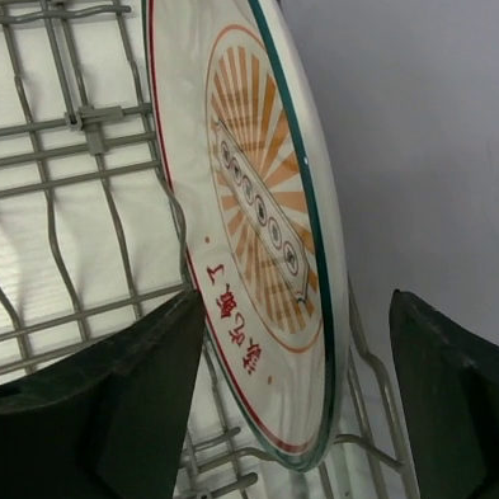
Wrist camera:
> Which direction, left or right, would you tug the dish rack at (39, 222) to get it farther from the middle of the image?
left
> Suppose the image were accidentally flipped top-to-bottom. On which side of centre would the dish rack at (39, 222) then be, right or left?
left
